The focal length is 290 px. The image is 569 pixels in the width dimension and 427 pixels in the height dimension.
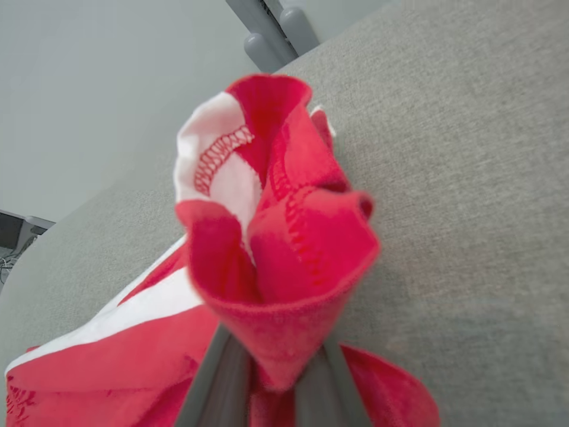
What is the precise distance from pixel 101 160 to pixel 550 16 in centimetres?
86.7

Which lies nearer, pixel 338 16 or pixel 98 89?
pixel 338 16

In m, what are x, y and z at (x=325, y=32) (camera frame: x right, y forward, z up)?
(0.067, 0.513, 0.302)

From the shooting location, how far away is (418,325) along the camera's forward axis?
10.2 centimetres

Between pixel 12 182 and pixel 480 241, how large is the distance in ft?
3.626

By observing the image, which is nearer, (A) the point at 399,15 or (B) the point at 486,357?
(B) the point at 486,357

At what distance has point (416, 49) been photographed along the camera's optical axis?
0.160m

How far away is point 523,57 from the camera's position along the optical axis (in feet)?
0.412

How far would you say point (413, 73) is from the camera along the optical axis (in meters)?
0.153

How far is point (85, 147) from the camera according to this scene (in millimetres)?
705

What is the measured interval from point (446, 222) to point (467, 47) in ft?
0.292

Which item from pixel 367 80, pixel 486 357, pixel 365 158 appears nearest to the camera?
pixel 486 357

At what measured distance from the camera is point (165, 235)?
0.692 feet

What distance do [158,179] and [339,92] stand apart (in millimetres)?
173

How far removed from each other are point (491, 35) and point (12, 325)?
539 mm

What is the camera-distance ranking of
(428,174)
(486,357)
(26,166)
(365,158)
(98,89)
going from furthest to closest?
1. (26,166)
2. (98,89)
3. (365,158)
4. (428,174)
5. (486,357)

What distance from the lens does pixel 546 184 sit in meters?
0.101

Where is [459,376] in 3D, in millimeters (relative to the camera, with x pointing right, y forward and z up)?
(56, 90, -52)

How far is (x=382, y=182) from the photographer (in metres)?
0.134

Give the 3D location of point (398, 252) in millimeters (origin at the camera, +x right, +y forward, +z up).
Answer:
(45, 117, -15)

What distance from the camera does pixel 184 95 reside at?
60.4 cm

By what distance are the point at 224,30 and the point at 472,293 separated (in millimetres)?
546

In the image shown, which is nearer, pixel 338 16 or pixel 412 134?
pixel 412 134
